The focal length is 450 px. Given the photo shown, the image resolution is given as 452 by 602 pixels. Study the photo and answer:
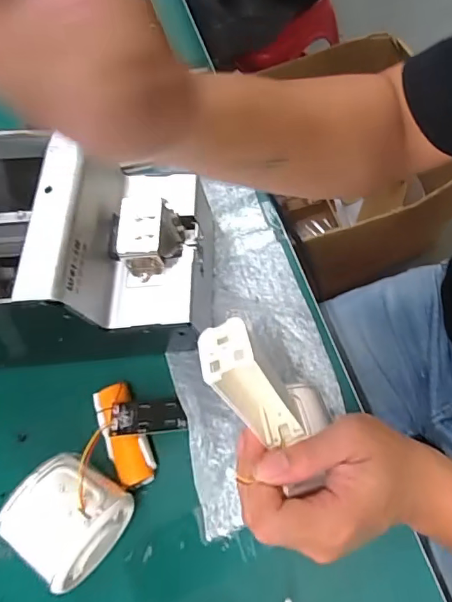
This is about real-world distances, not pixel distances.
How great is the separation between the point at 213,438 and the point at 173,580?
90mm

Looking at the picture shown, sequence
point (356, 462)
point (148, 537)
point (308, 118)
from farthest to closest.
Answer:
point (148, 537) → point (356, 462) → point (308, 118)

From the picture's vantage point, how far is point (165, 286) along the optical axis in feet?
1.116

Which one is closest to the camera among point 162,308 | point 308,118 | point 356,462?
point 308,118

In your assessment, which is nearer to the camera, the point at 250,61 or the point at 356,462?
the point at 356,462

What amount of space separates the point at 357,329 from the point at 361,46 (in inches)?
25.47

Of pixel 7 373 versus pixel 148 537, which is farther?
pixel 7 373

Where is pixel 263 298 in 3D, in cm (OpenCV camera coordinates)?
(4.1, -0.8, 40.3)

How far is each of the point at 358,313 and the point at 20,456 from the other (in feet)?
1.196

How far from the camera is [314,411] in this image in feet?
1.043

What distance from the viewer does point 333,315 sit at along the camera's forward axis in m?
0.578

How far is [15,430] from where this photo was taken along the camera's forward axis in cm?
41.2

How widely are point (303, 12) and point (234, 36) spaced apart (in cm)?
17.8

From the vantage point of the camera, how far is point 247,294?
16.05 inches

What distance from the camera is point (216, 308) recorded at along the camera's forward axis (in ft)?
1.322

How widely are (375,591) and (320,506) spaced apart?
5.31 inches

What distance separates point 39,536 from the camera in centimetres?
33.9

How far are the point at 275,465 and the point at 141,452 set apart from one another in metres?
0.131

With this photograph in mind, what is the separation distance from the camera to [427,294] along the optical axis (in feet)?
1.678

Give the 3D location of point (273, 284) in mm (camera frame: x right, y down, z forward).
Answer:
(50, -20, 405)

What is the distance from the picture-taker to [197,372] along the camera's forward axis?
0.386 metres

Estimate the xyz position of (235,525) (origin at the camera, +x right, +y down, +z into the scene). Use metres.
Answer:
(0.017, 0.152, 0.359)
